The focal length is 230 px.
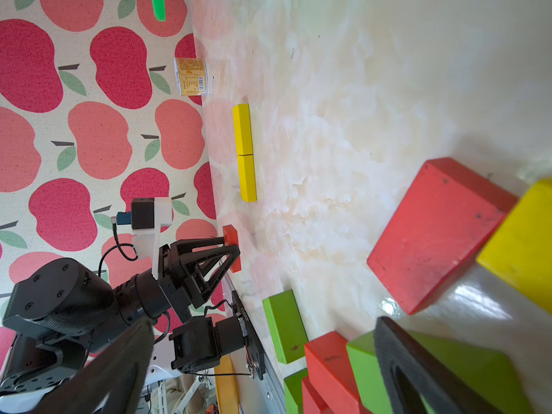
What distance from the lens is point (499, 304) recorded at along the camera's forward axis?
94mm

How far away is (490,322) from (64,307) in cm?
31.2

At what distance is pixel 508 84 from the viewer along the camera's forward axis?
0.080m

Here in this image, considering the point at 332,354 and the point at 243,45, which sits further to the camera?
the point at 243,45

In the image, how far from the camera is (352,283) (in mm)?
168

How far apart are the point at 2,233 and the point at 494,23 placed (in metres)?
0.914

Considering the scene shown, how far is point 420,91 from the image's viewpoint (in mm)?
105

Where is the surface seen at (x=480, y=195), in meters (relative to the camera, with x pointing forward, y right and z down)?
(0.081, 0.067, -0.004)

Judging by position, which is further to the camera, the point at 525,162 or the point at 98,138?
the point at 98,138

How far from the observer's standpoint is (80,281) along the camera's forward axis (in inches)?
8.59

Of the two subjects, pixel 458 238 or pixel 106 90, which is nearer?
pixel 458 238

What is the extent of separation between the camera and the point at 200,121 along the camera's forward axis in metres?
0.695

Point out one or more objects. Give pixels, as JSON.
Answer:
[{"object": "yellow block", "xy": [544, 243]}]

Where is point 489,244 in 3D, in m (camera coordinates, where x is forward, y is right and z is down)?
(0.081, 0.069, 0.011)

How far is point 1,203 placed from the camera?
536 mm

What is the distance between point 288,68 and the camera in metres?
0.194

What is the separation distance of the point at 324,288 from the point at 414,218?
118mm
